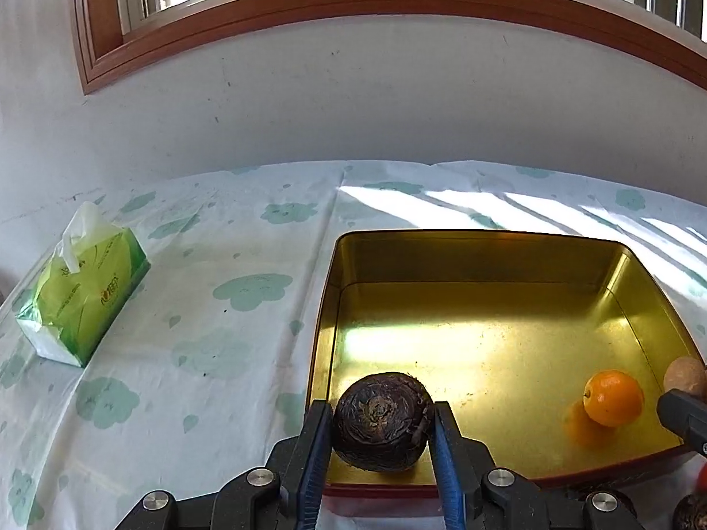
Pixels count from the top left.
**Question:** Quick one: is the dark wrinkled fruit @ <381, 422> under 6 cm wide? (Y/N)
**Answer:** Y

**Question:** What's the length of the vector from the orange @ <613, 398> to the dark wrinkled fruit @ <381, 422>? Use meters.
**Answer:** 0.146 m

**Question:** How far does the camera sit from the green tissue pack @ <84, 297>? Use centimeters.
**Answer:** 22.3 cm

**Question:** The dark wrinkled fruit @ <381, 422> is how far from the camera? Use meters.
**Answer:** 0.108 m

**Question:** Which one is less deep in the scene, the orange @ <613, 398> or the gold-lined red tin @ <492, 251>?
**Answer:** the orange

